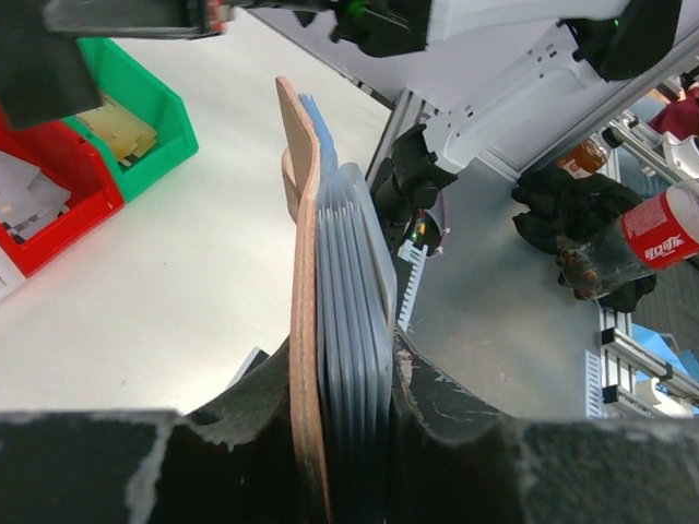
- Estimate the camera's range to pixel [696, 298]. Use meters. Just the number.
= 2.985
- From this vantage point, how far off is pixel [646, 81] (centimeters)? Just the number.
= 74.9
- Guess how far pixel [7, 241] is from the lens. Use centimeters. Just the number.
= 40.1
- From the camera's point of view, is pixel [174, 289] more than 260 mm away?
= Yes
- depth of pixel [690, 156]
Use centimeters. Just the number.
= 130.0
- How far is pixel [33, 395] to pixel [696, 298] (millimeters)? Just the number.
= 3595
